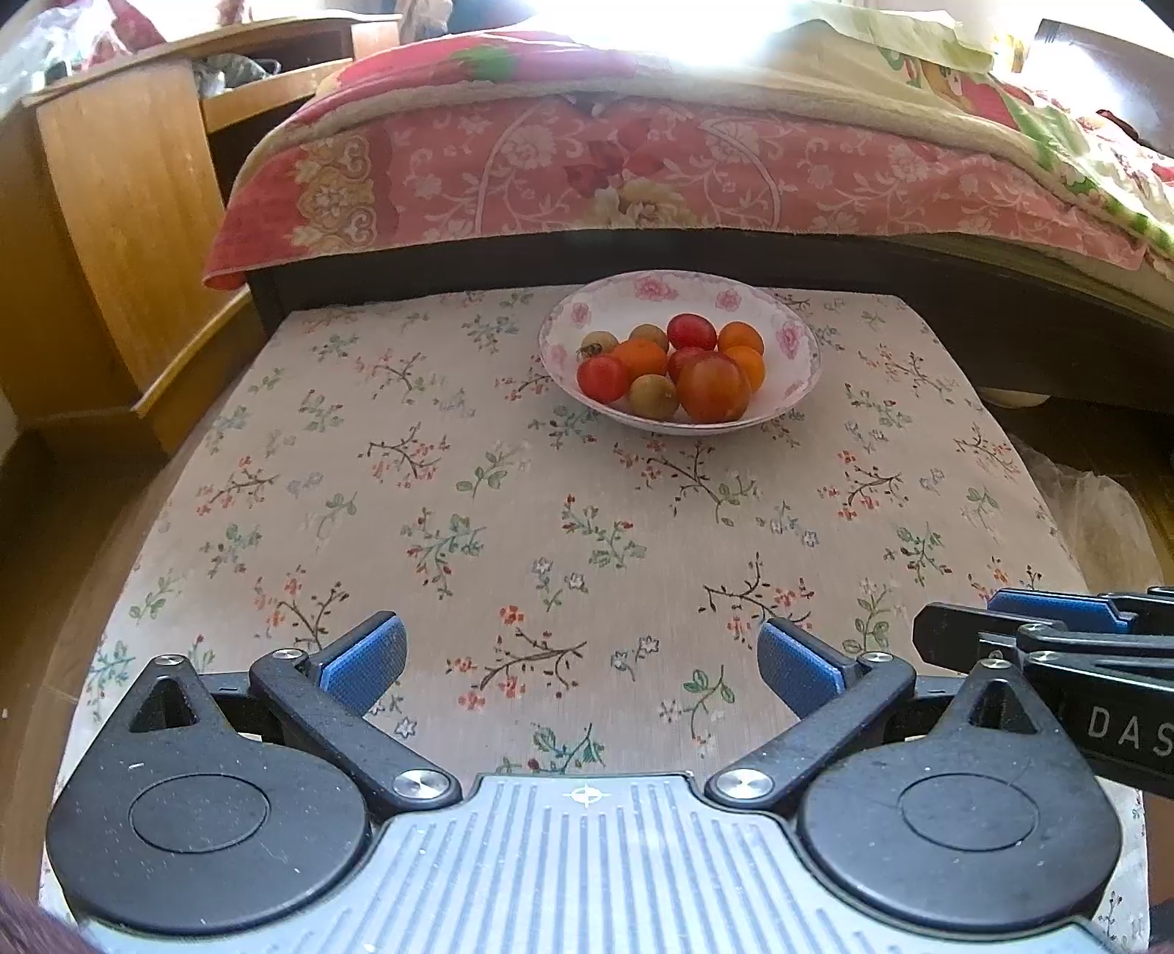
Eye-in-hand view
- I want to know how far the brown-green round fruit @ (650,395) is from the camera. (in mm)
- about 301 mm
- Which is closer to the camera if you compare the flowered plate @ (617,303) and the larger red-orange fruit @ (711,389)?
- the larger red-orange fruit
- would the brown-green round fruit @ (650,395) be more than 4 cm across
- nope
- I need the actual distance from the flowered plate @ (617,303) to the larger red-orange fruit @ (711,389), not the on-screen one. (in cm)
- about 14.1 cm
